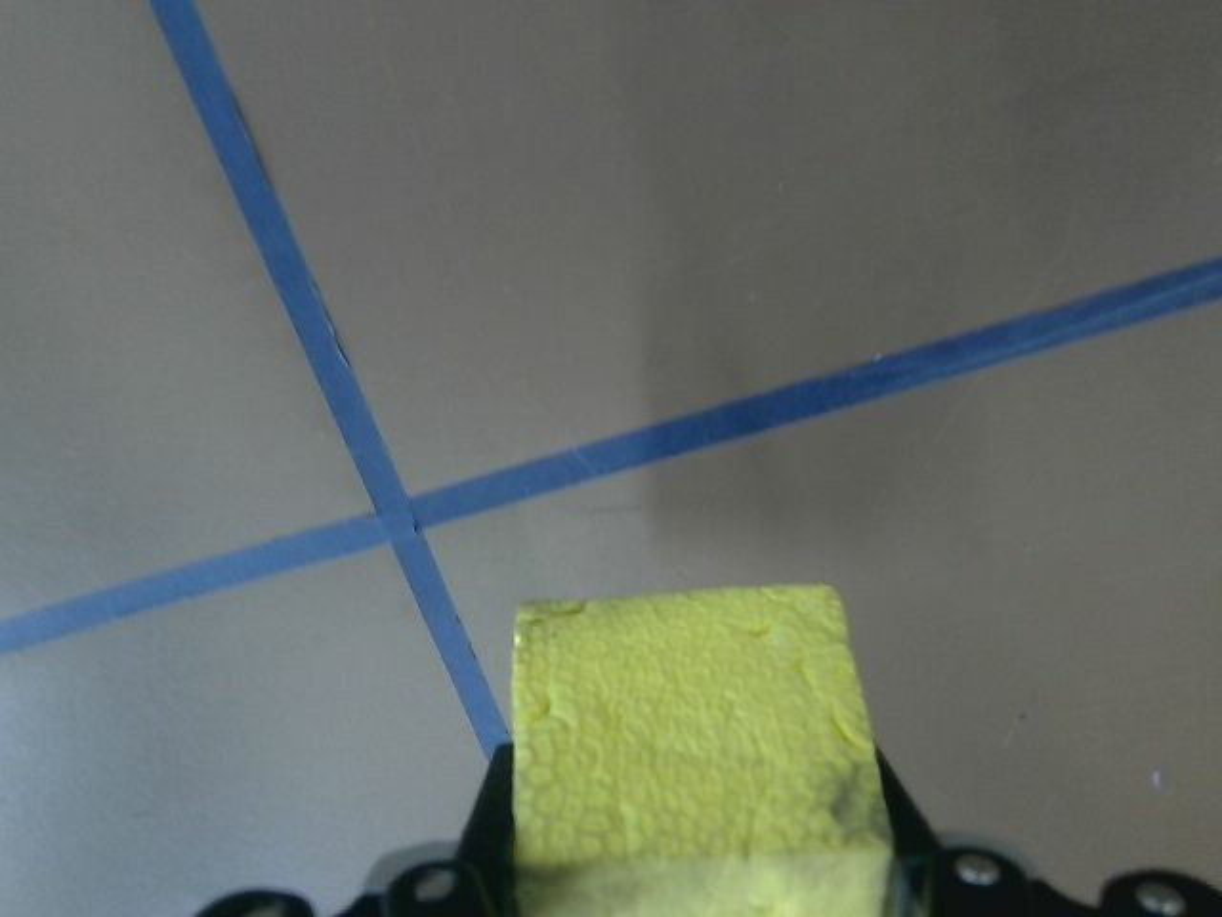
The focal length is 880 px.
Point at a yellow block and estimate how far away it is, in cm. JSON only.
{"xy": [697, 772], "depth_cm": 12.4}
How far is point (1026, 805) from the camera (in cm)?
26.2
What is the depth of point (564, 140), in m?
0.206
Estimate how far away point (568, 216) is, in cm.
21.2
